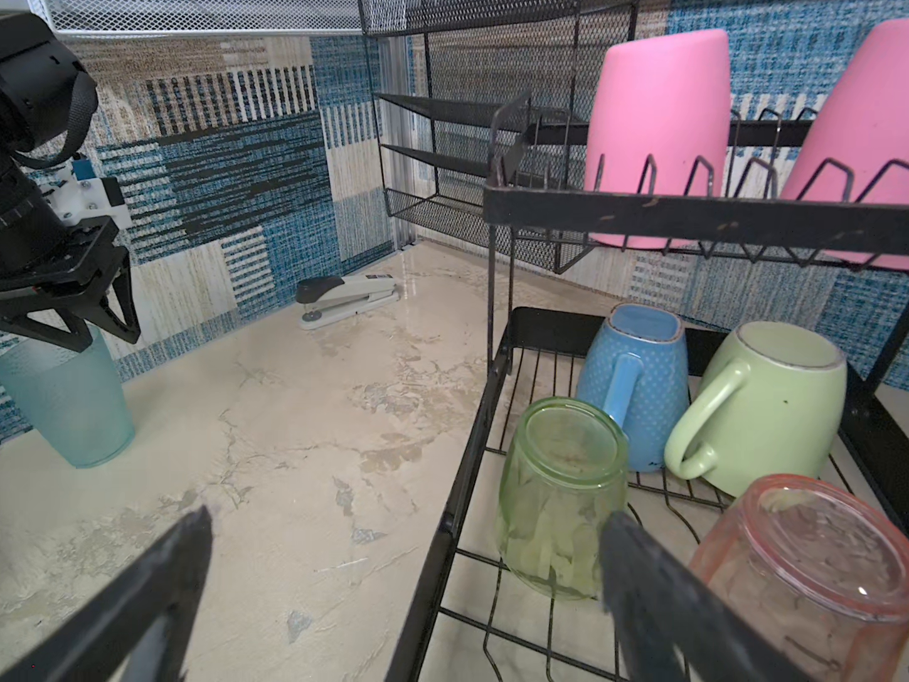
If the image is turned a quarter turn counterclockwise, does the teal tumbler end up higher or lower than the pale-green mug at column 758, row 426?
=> lower
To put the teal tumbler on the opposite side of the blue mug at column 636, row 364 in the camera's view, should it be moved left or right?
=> right
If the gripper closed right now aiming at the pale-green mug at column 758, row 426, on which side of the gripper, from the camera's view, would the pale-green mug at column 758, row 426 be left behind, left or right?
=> right
